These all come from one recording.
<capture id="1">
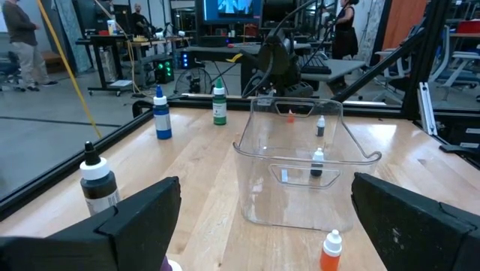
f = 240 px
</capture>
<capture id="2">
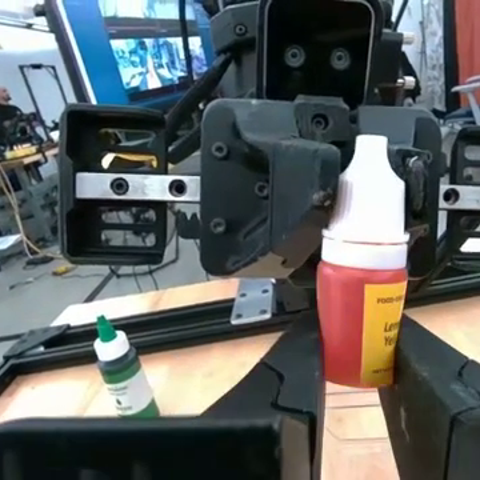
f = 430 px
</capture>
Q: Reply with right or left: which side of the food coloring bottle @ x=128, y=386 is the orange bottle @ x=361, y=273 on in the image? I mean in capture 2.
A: Right
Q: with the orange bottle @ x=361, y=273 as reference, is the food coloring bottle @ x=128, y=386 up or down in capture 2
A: Down
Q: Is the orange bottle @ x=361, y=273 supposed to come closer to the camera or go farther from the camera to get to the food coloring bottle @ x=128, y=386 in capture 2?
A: Farther
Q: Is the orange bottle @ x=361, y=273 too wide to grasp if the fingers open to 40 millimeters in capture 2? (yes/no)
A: No
